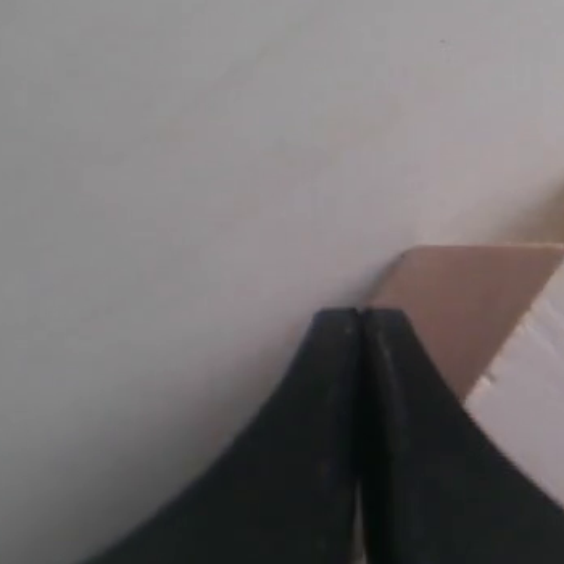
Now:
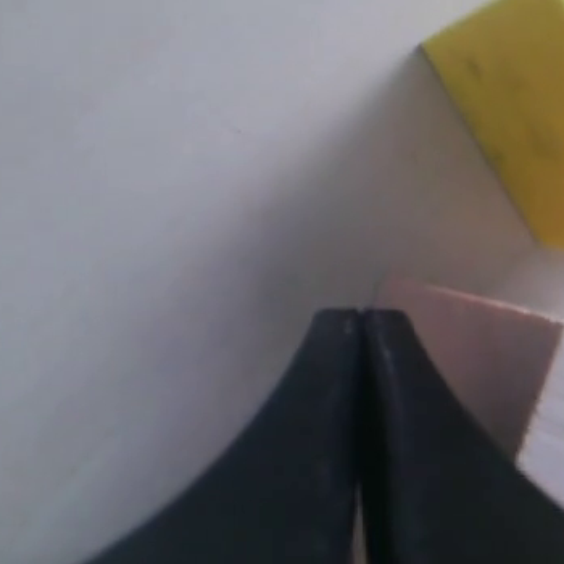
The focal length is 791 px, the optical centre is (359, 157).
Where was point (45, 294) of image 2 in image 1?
[276, 311]
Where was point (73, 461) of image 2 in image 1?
hidden
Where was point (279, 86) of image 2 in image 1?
[482, 170]
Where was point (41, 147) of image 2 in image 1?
[292, 189]
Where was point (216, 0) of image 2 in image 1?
[443, 92]
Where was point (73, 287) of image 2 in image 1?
[297, 310]
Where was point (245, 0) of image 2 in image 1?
[466, 95]
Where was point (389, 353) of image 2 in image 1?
on the gripper
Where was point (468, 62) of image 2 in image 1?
out of view
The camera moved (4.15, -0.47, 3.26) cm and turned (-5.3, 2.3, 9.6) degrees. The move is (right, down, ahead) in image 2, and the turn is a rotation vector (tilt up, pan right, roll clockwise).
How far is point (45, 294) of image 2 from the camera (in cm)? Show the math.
Match in image 1: (276, 311)
Lens distortion: small
Corrected for the turn = (276, 311) rotated by (5.3, -2.3, -9.6) degrees = (266, 251)
Shift in x = 266 - 45 = 221 px
Pixels from centre = 266 - 359 = -93 px
Depth = (focal length × move right - pixels from centre × move ahead) / shift = (791 × 4.15 - (-93) × 3.26) / 221 = (3282.65 - (-303.18)) / 221 = 3585.83 / 221 = 16.2 cm
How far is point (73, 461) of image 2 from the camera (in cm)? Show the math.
Match in image 1: hidden, so can't triangulate
Estimated depth ≈ 16.5 cm
